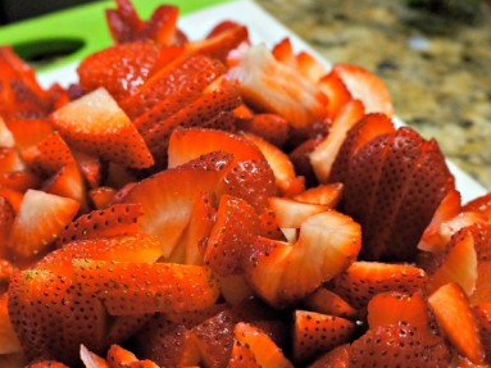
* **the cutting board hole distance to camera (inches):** 16.8
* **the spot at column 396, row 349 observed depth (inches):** 10.3
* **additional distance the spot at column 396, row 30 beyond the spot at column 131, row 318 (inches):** 6.6
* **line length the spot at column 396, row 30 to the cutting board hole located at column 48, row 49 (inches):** 5.0
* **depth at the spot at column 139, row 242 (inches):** 11.0
